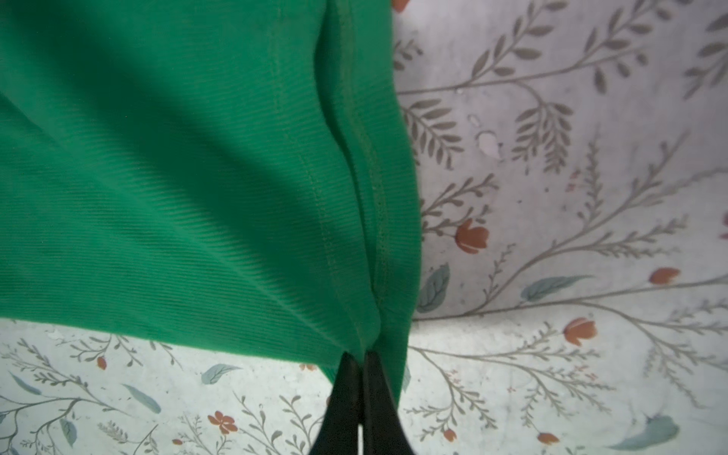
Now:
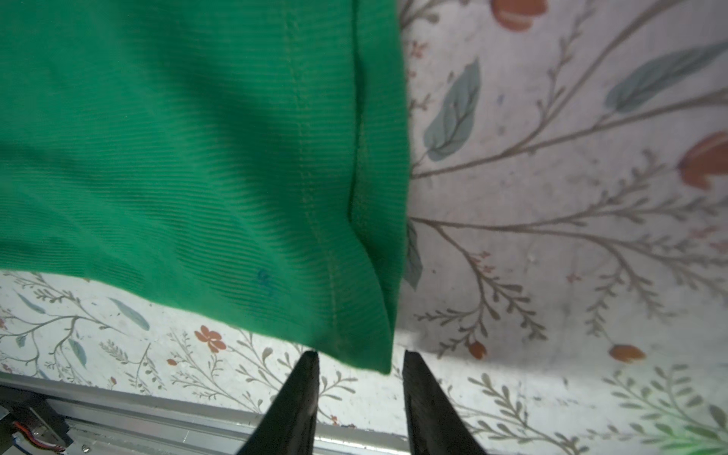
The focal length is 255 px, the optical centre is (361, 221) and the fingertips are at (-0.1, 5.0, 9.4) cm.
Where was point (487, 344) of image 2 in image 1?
[457, 431]
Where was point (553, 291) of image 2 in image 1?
[499, 397]
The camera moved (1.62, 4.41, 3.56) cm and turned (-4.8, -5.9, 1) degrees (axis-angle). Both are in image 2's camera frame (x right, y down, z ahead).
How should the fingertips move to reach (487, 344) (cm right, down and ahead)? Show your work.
Same point in image 1: (457, 431)
Lens distortion: small, but non-square pixels can throw off triangulation
Depth: about 9.3 cm
Right of the camera: about 4.6 cm
Down from the camera: about 4.2 cm
From the fingertips = (right, down, depth) - fingertips = (4.6, 4.2, 9.3) - (-0.1, 5.0, 9.4) = (4.7, -0.8, -0.1) cm
Between the fingers? maybe
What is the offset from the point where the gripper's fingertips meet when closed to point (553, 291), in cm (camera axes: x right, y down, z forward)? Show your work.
Same point in image 1: (499, 397)
Lens distortion: small, but non-square pixels can throw off triangulation
Depth: about 8.0 cm
Right of the camera = (x - centre x) * depth / focal length = (553 - 361) * 8.0 / 255 = 6.0 cm
Down from the camera = (y - centre y) * depth / focal length = (291 - 221) * 8.0 / 255 = 2.2 cm
From the fingertips = (right, down, depth) - fingertips = (6.0, 2.2, 8.0) - (-0.1, 5.0, 9.4) = (6.1, -2.8, -1.4) cm
Between the fingers? no
